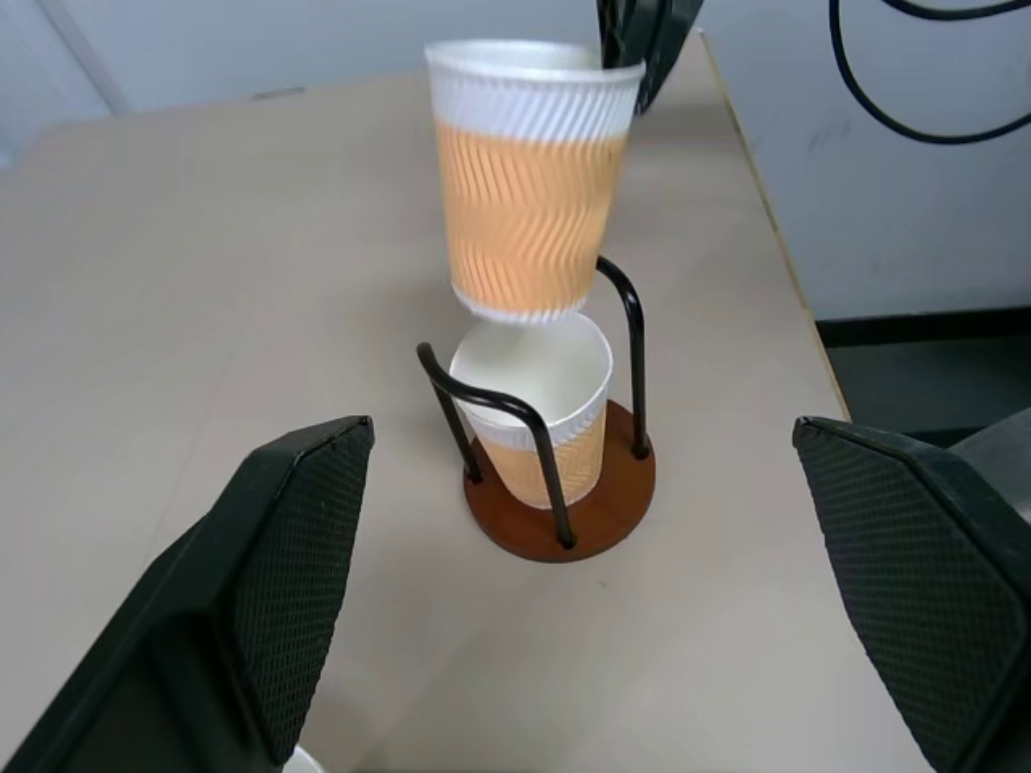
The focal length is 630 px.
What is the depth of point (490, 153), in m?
0.193
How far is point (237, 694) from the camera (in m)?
0.063
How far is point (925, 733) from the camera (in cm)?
7.2
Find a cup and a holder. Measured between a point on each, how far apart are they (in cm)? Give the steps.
Cup: pixel (532, 116), depth ≈ 18.2 cm
Holder: pixel (538, 535), depth ≈ 32.3 cm
Difference in the image plane ≈ 15.4 cm
Depth difference = 32.3 - 18.2 = 14.1 cm
Straight-line distance = √(difference in the image plane² + depth difference²) = √(15.4² + 14.1²) = 20.9 cm
